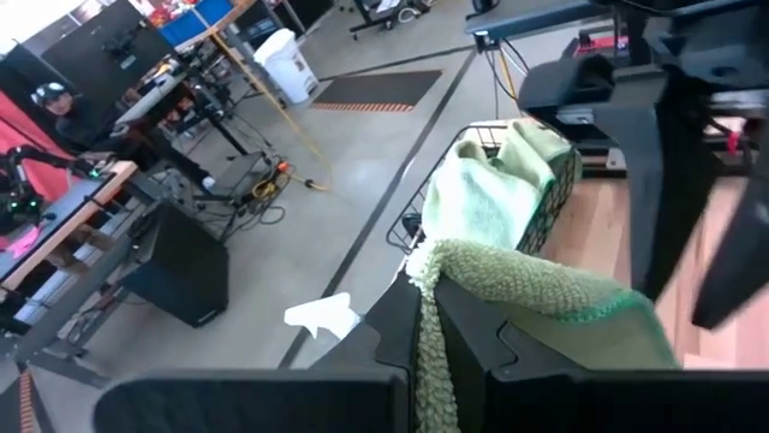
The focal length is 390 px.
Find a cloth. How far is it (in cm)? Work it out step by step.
Pixel: (484, 190)
Opposite edges: (446, 159), (535, 209)
Span in the image = sqrt((535 - 446)**2 + (209 - 159)**2) = 102 px
Physical span ~ 15.0 cm
Depth = focal length * physical span / span in the image = 390 * 15.0 / 102 = 57.4 cm
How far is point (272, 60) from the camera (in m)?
3.737
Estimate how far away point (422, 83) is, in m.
3.049
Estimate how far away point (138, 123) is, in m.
2.806
